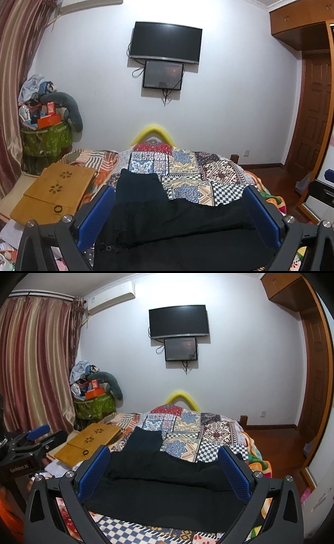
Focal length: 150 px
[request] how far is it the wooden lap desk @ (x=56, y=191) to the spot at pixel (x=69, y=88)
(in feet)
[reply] Around 4.4 feet.
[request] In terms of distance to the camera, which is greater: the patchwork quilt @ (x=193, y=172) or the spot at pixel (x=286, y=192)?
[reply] The spot at pixel (x=286, y=192).
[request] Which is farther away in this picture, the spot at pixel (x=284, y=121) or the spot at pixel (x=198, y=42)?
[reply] The spot at pixel (x=284, y=121).
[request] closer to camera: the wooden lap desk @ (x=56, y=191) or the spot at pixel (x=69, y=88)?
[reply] The wooden lap desk @ (x=56, y=191).
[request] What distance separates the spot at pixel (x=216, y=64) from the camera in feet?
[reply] Around 5.0 feet.
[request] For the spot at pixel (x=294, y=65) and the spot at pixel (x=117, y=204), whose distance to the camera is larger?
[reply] The spot at pixel (x=294, y=65).
